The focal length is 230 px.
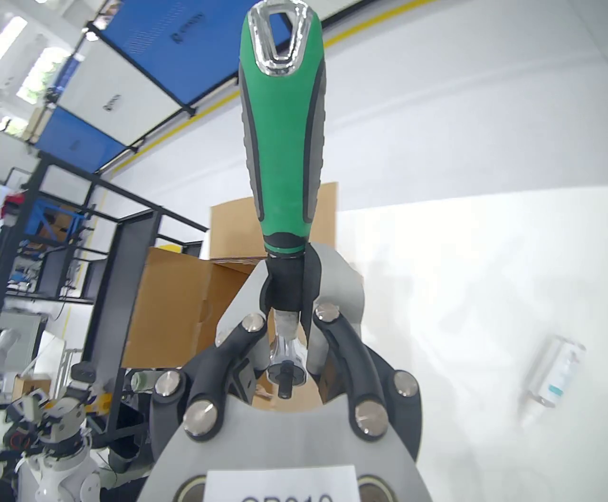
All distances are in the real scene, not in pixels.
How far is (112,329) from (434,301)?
0.938 m

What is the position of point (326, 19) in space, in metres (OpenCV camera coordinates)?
(0.274, -1.892, 1.673)

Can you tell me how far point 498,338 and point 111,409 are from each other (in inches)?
36.36

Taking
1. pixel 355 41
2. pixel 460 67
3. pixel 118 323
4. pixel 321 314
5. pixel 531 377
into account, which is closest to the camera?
pixel 321 314

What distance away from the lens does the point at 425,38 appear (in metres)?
1.298

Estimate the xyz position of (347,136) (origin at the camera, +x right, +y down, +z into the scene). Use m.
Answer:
(0.344, -0.759, 1.425)

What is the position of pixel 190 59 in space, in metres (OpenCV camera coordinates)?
(-0.962, -1.886, 2.065)

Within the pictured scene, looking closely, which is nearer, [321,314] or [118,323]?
[321,314]

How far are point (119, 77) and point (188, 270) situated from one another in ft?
9.837

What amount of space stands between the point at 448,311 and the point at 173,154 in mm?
3012

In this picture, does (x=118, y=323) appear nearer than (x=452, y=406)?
No

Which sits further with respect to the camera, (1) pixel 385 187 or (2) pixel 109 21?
(2) pixel 109 21

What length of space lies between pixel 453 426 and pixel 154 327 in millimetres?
529

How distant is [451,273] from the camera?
40.7 centimetres

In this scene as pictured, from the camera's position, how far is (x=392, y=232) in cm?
47.9

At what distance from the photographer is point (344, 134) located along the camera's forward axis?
144.1cm

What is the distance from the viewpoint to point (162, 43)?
6.311ft

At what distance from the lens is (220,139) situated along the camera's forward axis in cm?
218.8

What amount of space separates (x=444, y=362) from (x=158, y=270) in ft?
1.747

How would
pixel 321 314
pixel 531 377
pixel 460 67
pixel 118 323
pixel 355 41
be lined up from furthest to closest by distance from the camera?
pixel 355 41 > pixel 460 67 > pixel 118 323 > pixel 531 377 > pixel 321 314

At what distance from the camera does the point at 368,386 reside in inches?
2.59

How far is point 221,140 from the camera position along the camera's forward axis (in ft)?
7.090

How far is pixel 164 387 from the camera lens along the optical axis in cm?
7.0
